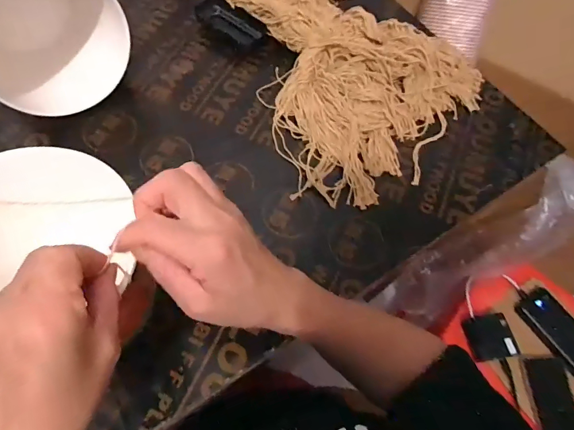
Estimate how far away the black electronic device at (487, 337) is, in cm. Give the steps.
Edges: (481, 314), (498, 359)
Actual size ≈ 8.8 cm
Apparent size = √((498 - 481)² + (359 - 314)²) = 48 px
Focal length ≈ 380 px
Depth = focal length · actual size / apparent size = 380 · 8.8 / 48 = 69.7 cm
